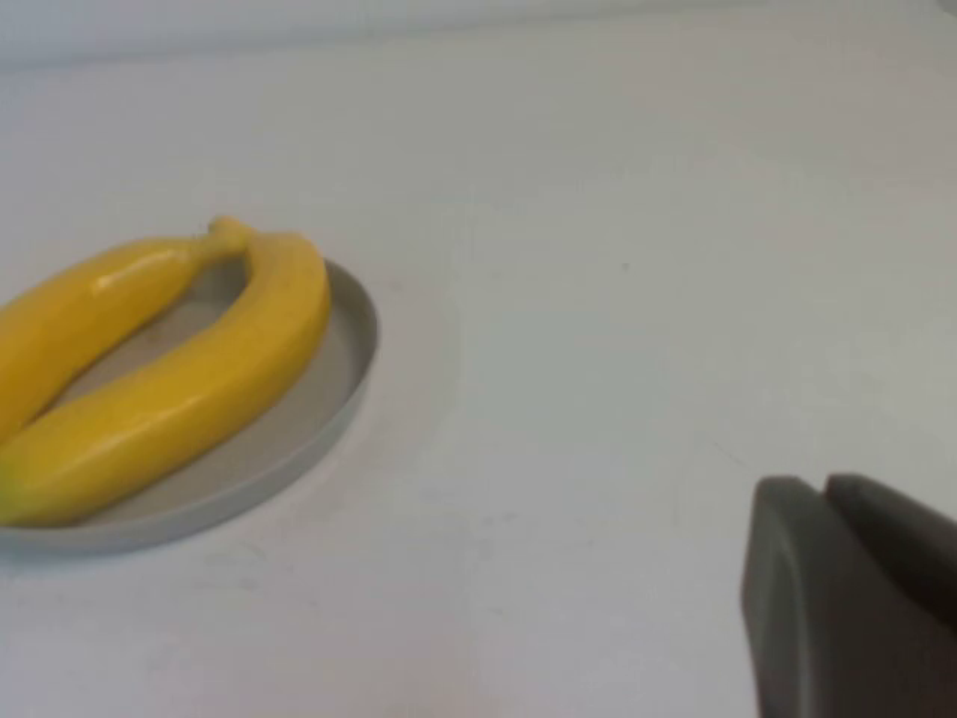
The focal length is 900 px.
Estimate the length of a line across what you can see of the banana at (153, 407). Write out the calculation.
Physical size ~ 16.2 cm
Endpoints: (39, 526), (311, 244)
Apparent size = sqrt((311 - 39)**2 + (526 - 244)**2) = 392 px
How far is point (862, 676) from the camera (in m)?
0.070
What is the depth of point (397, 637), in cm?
27.8
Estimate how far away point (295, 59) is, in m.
0.677
